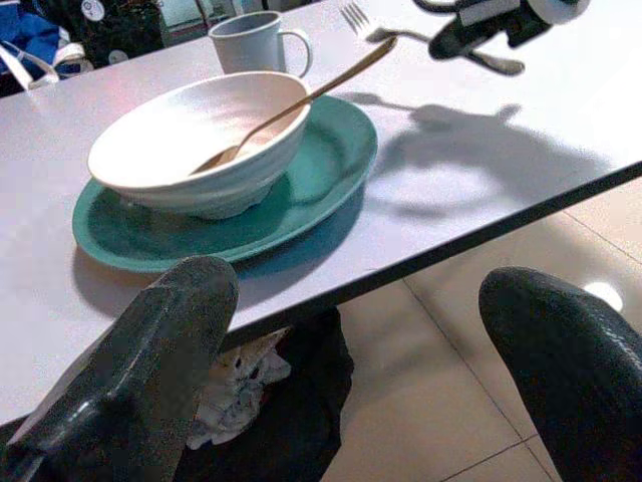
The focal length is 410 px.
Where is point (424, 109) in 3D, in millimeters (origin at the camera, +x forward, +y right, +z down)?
(348, 84, -114)

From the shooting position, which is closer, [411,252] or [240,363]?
[411,252]

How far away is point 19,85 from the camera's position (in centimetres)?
72.2

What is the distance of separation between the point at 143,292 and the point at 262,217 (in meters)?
0.21

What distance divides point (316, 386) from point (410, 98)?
1.987ft

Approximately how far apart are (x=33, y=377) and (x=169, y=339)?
20.2 cm

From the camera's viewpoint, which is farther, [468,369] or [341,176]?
[468,369]

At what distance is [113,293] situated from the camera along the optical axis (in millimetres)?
246

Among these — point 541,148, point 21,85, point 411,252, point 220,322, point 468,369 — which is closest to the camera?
point 220,322

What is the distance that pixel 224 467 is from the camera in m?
0.73

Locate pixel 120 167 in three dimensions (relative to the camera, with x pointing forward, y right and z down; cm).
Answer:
(26.8, -13.6, -5.0)

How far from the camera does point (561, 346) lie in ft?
0.23

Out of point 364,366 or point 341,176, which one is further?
point 364,366

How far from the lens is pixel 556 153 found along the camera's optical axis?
10.71 inches

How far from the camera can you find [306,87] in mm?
286

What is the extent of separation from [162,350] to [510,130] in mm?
305

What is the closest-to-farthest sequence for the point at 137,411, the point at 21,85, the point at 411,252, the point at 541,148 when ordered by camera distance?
the point at 137,411 → the point at 411,252 → the point at 541,148 → the point at 21,85

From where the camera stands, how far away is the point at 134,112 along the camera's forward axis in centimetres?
30.2

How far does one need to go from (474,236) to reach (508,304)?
0.511 feet

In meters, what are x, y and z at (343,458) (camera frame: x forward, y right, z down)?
(0.815, 0.033, 0.432)

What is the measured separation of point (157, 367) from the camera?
6.3cm

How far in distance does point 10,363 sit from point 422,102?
0.35 m

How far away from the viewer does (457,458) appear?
0.78 meters
